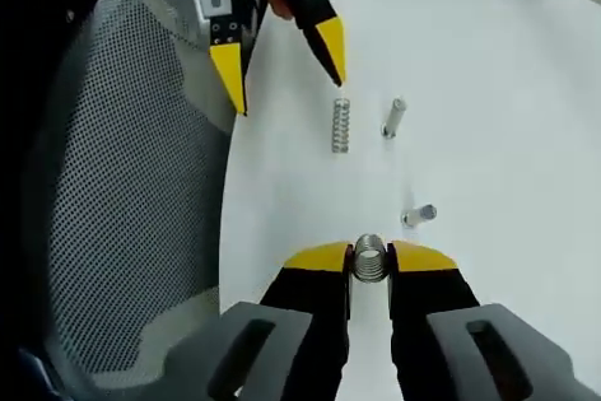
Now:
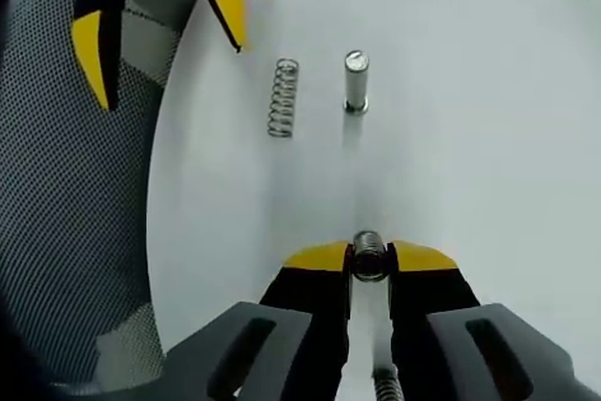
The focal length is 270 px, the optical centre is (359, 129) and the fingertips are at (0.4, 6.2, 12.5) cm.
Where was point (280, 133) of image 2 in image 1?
[340, 150]
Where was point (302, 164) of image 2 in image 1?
[355, 172]
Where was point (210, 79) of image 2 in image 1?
[281, 107]
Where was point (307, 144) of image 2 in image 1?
[357, 159]
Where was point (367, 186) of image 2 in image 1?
[397, 194]
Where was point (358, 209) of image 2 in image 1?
[390, 213]
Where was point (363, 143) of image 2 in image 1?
[396, 160]
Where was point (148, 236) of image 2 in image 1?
[222, 229]
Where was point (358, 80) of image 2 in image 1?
[397, 114]
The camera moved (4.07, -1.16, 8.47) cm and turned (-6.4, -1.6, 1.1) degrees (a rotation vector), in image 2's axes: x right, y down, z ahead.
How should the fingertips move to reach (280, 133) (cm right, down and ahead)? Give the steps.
Same point in image 1: (340, 150)
Lens distortion: small
Corrected for the turn = (340, 150) rotated by (6.4, 1.6, -1.1) degrees = (348, 120)
Disparity in x = 348 - 280 = 68 px
Pixels from centre = 348 - 359 = -11 px
Depth = (focal length * move right - pixels from centre * move ahead) / disparity = (270 * 4.07 - (-11) * 8.47) / 68 = (1098.9 - (-93.17)) / 68 = 1192.07 / 68 = 17.5 cm
Right of the camera: about -5.3 cm
Down from the camera: about 0.3 cm
From the fingertips = (right, down, depth) - fingertips = (-5.3, 0.3, 17.5) - (0.4, 6.2, 12.5) = (-5.7, -5.9, 5.0) cm
If I closed now, would that point be between the fingertips? no
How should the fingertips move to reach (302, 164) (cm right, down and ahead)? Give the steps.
Same point in image 1: (355, 172)
Lens distortion: small
Corrected for the turn = (355, 172) rotated by (6.4, 1.6, -1.1) degrees = (363, 141)
Disparity in x = 363 - 302 = 61 px
Pixels from centre = 363 - 359 = 4 px
Depth = (focal length * move right - pixels from centre * move ahead) / disparity = (270 * 4.07 - 4 * 8.47) / 61 = (1098.9 - 33.88) / 61 = 1065.02 / 61 = 17.5 cm
Right of the camera: about -3.8 cm
Down from the camera: about 2.4 cm
From the fingertips = (right, down, depth) - fingertips = (-3.8, 2.4, 17.5) - (0.4, 6.2, 12.5) = (-4.2, -3.8, 5.0) cm
If I closed now, would that point be between the fingertips? no
